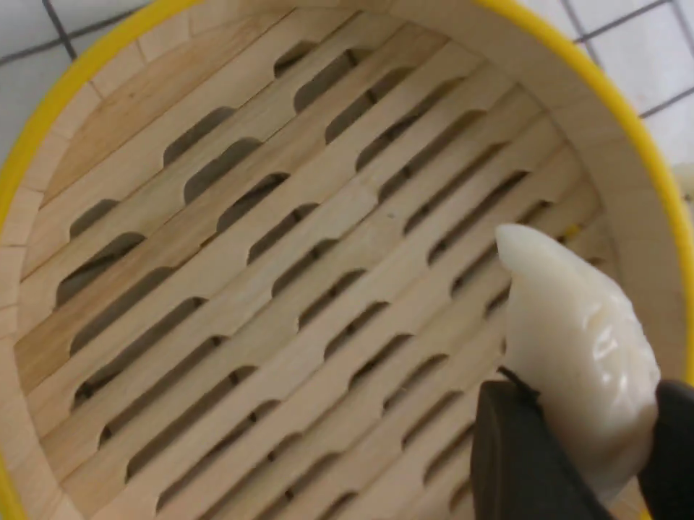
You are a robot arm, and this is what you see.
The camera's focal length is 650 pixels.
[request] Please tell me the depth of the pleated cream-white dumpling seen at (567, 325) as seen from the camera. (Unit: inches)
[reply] 4.4 in
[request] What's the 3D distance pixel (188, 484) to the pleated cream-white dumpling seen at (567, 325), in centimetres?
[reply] 17.0 cm
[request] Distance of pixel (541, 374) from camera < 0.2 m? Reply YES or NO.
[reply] YES
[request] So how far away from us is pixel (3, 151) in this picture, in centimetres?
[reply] 25.2 cm
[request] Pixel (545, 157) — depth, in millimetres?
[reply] 264 mm
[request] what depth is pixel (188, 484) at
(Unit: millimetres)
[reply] 234 mm
